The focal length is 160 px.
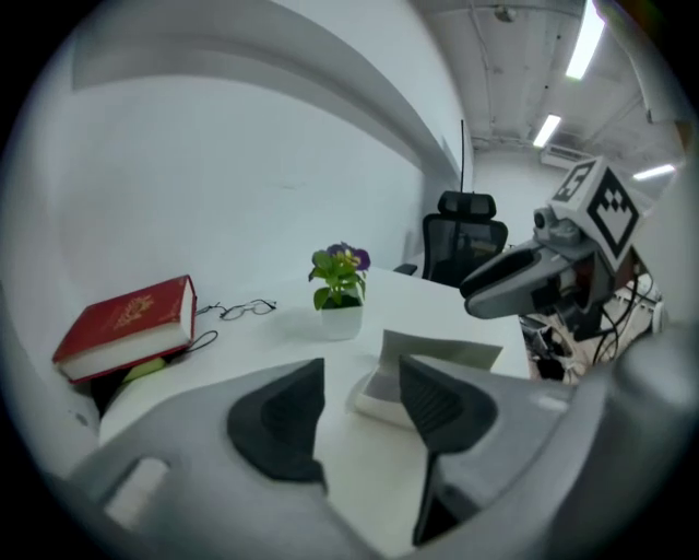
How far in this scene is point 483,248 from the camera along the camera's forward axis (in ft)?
2.638

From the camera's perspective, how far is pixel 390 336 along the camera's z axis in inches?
8.38

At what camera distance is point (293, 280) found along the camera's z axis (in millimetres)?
505

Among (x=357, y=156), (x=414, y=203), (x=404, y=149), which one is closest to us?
(x=357, y=156)

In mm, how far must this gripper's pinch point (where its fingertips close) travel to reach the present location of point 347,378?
125

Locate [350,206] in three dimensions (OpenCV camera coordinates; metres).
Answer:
(-0.013, -0.281, 0.609)

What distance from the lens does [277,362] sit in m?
0.221

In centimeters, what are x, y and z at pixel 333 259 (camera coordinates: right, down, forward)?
(-2.9, -2.7, 23.7)

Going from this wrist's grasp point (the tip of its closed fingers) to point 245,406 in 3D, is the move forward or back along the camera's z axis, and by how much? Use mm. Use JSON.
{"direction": "back", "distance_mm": 67}

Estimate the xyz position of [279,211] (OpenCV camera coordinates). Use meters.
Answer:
(-0.205, -0.185, 0.415)

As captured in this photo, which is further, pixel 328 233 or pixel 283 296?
pixel 328 233

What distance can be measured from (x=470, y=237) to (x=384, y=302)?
80.8 cm

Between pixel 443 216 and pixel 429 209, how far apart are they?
0.470 meters

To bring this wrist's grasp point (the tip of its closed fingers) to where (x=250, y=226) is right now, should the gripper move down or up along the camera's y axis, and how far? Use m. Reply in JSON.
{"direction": "up", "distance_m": 0.184}

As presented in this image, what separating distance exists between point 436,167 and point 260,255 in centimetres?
156.7

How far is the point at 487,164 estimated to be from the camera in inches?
92.29

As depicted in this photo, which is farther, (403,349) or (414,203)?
(414,203)

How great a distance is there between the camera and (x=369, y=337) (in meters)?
0.280

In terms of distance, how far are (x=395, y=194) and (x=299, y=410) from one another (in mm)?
966

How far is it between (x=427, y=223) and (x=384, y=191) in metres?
0.371

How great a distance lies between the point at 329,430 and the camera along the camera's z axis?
0.451 feet

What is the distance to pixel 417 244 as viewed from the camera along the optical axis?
1.242 m

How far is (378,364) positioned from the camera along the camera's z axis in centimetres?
22.2

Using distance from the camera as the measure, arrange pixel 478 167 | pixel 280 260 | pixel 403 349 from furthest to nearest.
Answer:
pixel 478 167
pixel 280 260
pixel 403 349

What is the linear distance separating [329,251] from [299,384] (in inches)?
8.28

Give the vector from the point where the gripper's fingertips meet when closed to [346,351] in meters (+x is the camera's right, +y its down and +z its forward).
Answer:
(-0.018, 0.063, 0.139)

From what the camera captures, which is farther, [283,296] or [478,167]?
[478,167]
